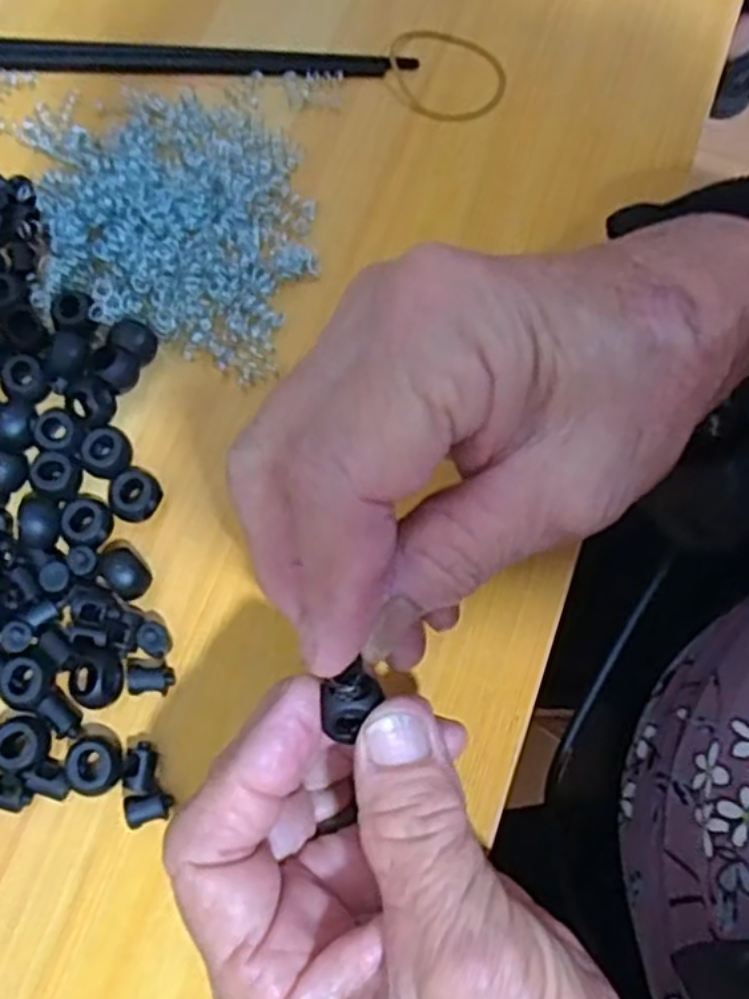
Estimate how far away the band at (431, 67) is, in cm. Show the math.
Opposite edges: (390, 82), (507, 82)
Physical size ~ 4.8 cm
Size in pixels = 507 - 390 = 117 px
Focal length ~ 830 px
Depth = focal length * physical size / size in pixels = 830 * 4.8 / 117 = 34.1 cm
